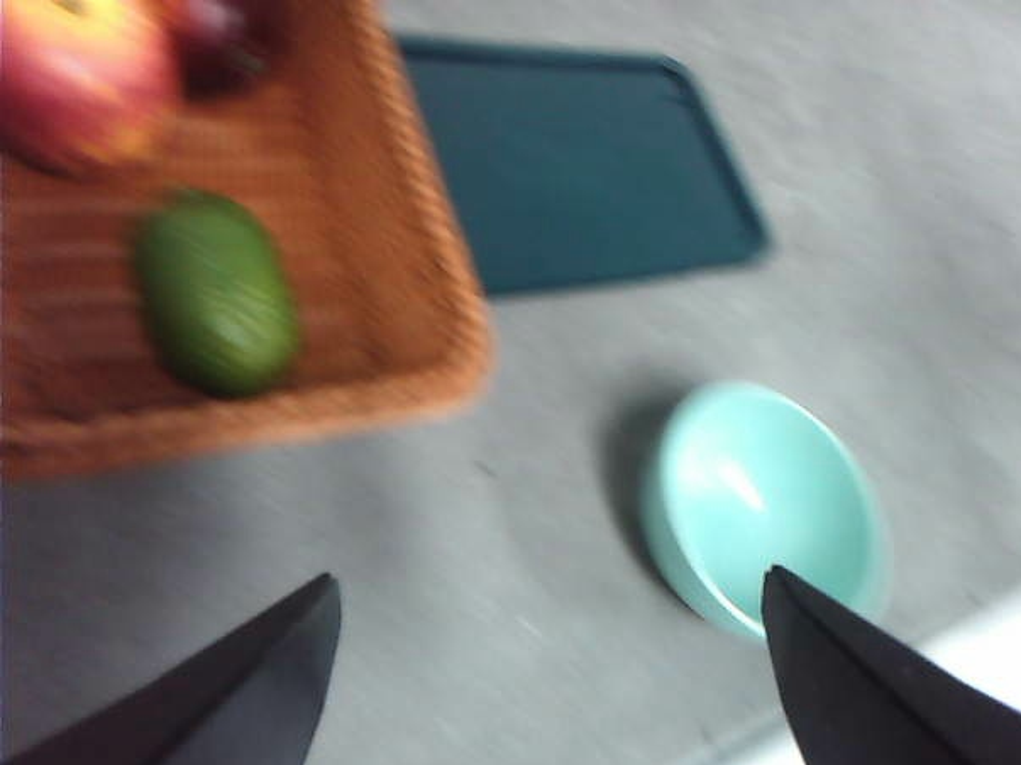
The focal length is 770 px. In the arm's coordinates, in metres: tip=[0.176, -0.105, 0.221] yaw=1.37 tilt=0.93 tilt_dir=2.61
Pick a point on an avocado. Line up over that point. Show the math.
Avocado: pixel (217, 317)
Going straight down, the gripper lands at: (340, 732)
Error right in the picture ≈ -0.069 m
Error up in the picture ≈ 0.125 m
Picture right, in the arm's axes = (cos(yaw), sin(yaw)) = (cos(1.37), sin(1.37)) = (0.199, 0.980)
Picture up, in the arm's axes = (-sin(yaw), cos(yaw)) = (-0.980, 0.199)
Move = error right × picture right + error up × picture up = -0.069 × (0.199, 0.980) + 0.125 × (-0.980, 0.199) = (-0.136, -0.043) m
Target = tip + move = (0.176, -0.105) + (-0.136, -0.043) = (0.040, -0.148) m
Distance to move = √((-0.136)² + (-0.043)²) = 0.143 m
Already lined up (within 0.02 m)? 0.143 ≥ 0.02, so no
